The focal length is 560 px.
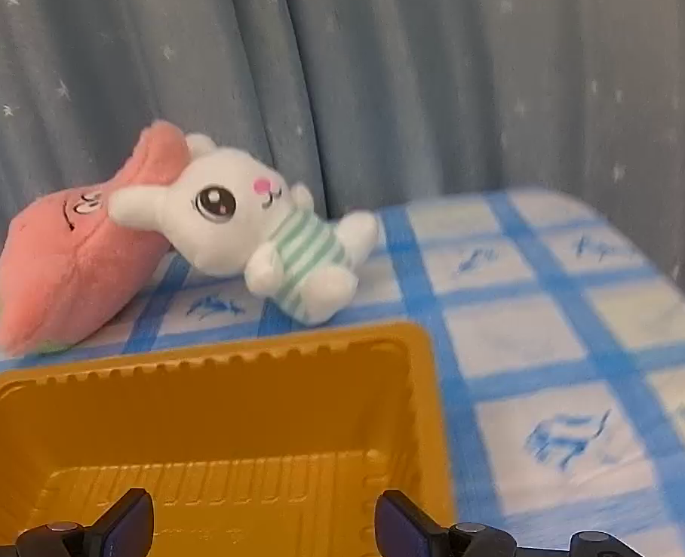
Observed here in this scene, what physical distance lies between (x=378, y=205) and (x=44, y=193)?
42.0 cm

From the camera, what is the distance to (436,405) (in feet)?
0.76

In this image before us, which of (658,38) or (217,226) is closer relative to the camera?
(217,226)

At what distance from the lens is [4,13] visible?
1.760ft

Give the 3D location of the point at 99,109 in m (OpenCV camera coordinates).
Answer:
(-0.302, -0.228, 0.657)

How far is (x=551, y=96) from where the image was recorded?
0.63m

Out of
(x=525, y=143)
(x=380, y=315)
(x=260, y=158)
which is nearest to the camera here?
(x=380, y=315)

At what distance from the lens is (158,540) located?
0.855 ft

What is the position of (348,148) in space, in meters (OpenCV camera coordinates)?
(0.010, -0.149, 0.633)

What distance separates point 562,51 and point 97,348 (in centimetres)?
60.7

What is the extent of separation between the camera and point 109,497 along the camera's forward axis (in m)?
0.29

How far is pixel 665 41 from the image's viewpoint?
565 millimetres

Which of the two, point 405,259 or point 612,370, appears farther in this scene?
point 405,259

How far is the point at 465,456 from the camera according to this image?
0.945ft

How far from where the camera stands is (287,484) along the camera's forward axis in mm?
286

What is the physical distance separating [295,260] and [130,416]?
0.16 metres

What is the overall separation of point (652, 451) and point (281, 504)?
205mm

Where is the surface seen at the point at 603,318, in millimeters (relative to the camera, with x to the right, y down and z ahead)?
(190, 23, 379)

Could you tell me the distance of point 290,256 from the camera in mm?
402

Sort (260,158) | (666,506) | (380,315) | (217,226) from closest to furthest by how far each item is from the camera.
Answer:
(666,506), (217,226), (380,315), (260,158)

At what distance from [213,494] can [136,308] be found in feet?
0.90

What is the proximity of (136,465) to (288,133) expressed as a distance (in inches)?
16.53
